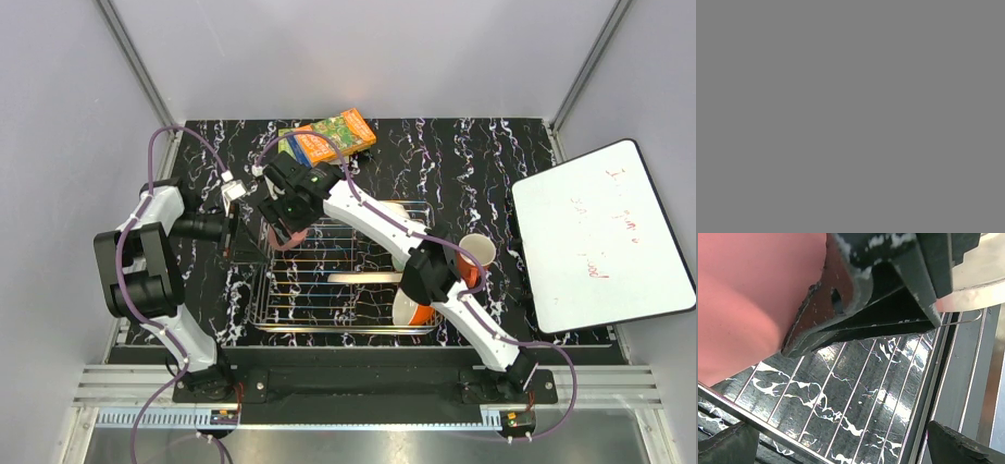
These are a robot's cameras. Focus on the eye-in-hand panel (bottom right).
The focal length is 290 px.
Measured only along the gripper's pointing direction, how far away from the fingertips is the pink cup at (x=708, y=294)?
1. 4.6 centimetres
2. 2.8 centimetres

2. 2.8 centimetres

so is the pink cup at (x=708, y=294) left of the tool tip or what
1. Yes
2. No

1. Yes

